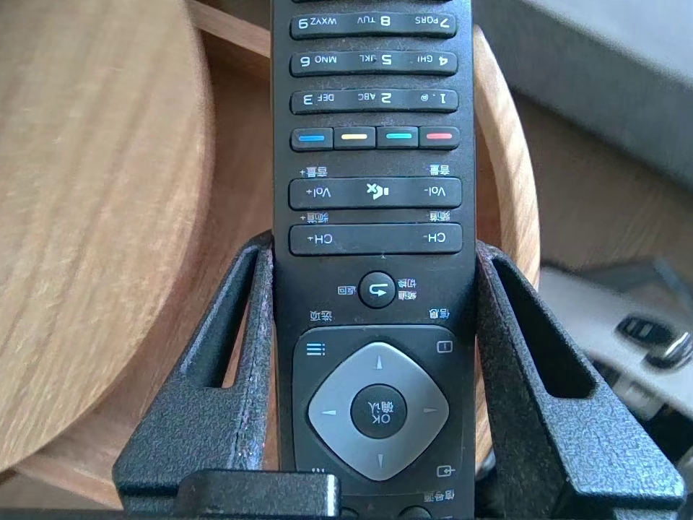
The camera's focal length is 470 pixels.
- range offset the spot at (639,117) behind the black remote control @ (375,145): 46.3 centimetres
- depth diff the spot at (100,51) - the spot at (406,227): 14.1 centimetres
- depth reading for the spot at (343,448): 10.5 centimetres
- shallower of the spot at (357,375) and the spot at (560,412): the spot at (560,412)
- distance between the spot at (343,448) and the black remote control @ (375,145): 7.0 centimetres
